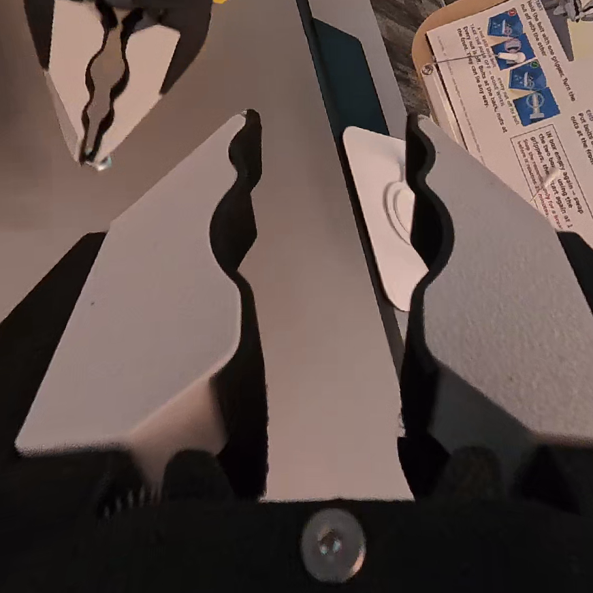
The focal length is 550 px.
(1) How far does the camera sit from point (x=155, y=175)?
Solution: 17.1 in
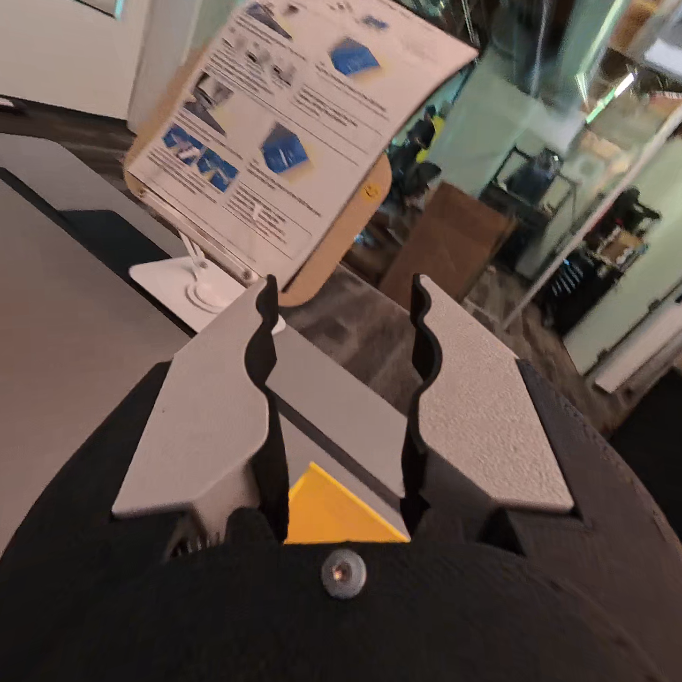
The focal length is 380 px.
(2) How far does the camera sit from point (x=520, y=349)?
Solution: 141.6 in
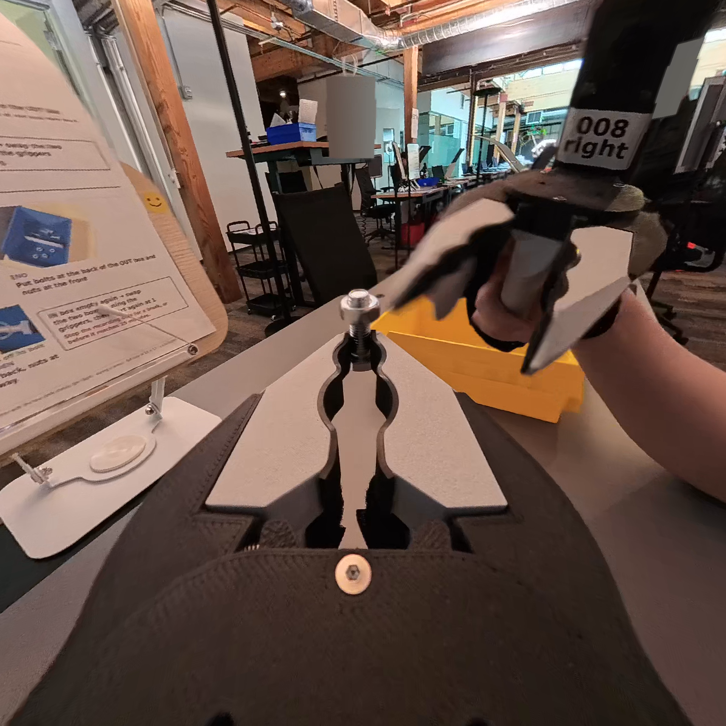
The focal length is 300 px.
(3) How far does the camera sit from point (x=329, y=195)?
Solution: 44.3 in
